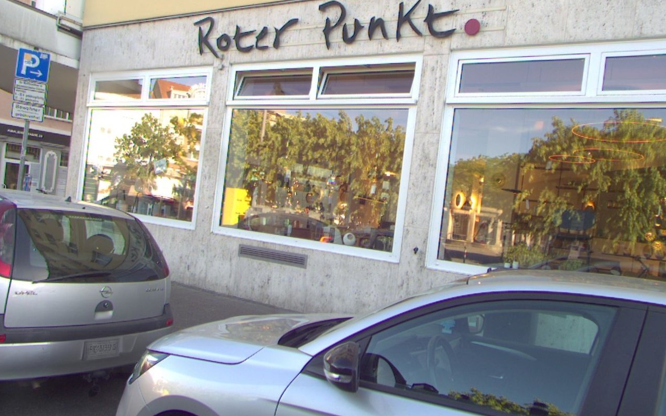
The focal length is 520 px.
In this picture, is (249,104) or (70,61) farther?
(70,61)

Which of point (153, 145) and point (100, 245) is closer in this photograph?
point (100, 245)

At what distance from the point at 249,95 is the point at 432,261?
420 cm

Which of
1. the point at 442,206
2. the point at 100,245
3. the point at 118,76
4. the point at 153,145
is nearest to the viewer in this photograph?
the point at 100,245

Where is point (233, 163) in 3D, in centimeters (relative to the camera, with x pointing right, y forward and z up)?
(-161, 846, 69)

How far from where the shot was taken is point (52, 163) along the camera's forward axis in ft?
84.4

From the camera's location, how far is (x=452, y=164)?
665cm

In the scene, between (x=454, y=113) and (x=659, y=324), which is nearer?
(x=659, y=324)

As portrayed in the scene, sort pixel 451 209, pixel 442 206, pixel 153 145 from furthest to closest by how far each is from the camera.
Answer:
pixel 153 145 > pixel 451 209 > pixel 442 206

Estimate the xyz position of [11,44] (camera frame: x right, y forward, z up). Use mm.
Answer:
(-5736, 9379, 2793)

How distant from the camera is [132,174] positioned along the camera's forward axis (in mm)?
10164

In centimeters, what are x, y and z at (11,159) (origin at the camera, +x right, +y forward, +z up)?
(-1770, 2871, 255)

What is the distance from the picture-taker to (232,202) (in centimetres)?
854

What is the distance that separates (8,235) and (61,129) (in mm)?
25560

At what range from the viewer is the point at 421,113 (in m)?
6.55

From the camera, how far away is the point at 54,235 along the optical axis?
140 inches

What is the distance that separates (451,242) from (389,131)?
18.7 feet

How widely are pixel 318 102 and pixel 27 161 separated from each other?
76.7ft

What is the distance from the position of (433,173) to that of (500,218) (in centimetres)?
546

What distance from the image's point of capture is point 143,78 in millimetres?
9403

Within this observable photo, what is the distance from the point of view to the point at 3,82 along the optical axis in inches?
505

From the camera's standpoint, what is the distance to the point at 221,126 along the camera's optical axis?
8.29 m

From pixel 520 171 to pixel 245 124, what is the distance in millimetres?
6260
